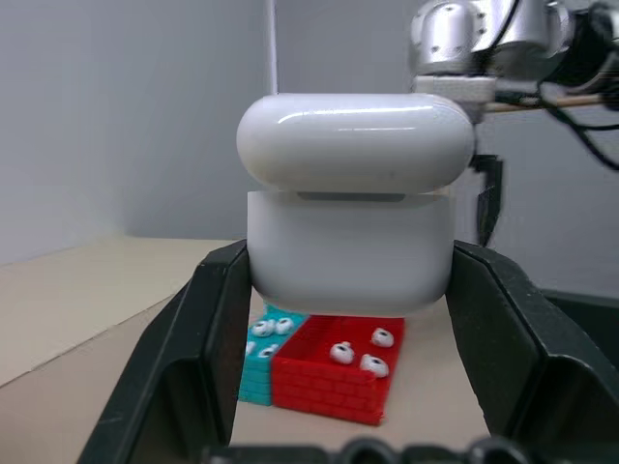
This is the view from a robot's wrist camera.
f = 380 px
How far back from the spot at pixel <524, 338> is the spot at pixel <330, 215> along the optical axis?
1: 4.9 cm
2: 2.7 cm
2
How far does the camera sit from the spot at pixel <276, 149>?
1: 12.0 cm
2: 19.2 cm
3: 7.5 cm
3
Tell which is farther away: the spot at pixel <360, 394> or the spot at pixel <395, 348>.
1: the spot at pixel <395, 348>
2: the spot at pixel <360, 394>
1
